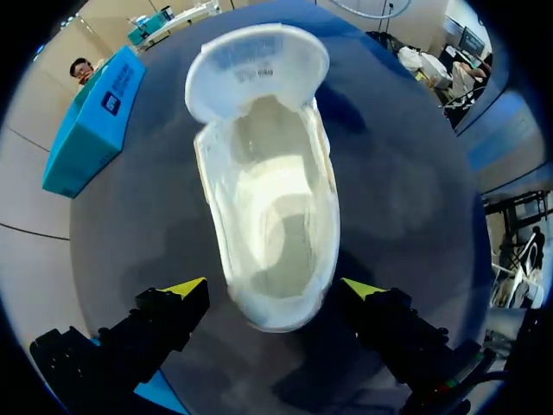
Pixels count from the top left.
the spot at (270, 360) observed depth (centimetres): 17
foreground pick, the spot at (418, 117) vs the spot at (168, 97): spot at (418, 117)
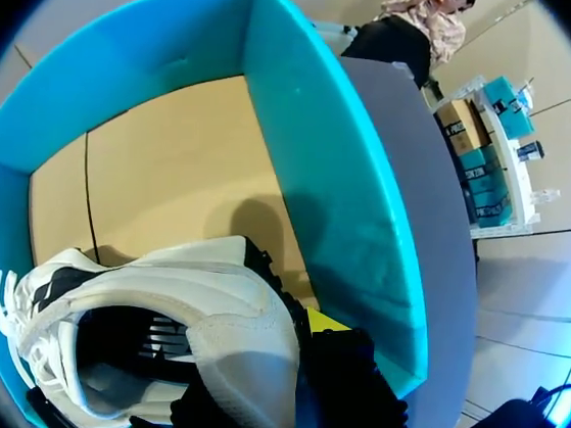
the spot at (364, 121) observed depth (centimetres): 8
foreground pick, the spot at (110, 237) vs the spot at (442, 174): spot at (110, 237)
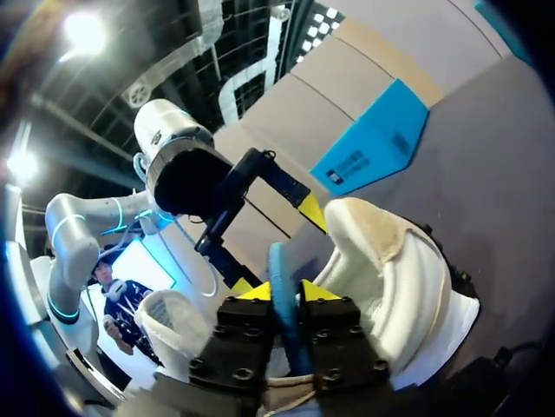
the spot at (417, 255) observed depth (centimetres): 7
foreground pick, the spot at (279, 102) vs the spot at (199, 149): spot at (199, 149)
